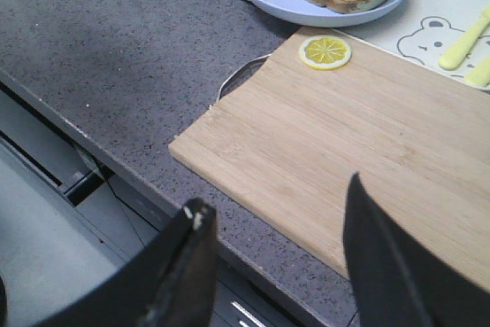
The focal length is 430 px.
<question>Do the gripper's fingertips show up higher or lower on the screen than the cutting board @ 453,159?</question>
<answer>In the photo, the gripper's fingertips appear lower than the cutting board @ 453,159.</answer>
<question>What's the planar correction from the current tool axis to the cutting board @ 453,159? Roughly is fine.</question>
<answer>The gripper should go 16 centimeters to the right and 11 centimeters down.</answer>
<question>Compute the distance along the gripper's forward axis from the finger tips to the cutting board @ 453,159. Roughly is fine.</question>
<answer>The cutting board @ 453,159 is 25 centimeters ahead.</answer>
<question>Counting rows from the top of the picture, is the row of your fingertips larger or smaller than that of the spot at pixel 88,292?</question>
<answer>The row number is smaller for the fingertips.</answer>
